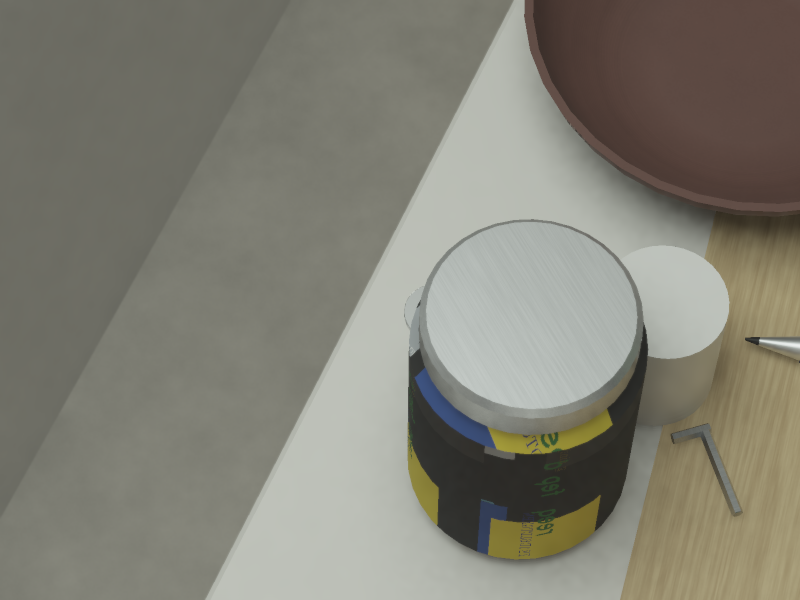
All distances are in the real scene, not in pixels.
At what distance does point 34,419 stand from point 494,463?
1070 mm

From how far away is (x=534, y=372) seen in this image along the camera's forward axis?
0.780 meters

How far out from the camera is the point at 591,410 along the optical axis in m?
0.782

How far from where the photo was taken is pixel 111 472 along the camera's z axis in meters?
1.862

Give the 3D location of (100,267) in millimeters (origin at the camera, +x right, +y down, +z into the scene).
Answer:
(-202, -22, 1846)

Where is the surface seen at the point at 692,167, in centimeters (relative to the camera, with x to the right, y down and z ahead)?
(9.9, -4.5, 92.4)

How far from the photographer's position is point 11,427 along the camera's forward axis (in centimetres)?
179.5

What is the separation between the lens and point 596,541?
2.854ft

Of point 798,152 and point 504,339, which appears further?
point 798,152

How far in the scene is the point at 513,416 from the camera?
776mm

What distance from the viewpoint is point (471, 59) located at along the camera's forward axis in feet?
6.623

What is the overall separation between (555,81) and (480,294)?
5.62 inches

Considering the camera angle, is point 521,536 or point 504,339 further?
point 521,536

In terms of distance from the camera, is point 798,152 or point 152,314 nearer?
point 798,152

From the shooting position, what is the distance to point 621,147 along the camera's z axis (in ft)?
3.009

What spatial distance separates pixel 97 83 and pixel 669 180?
841 mm

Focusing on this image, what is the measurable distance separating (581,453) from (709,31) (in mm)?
214
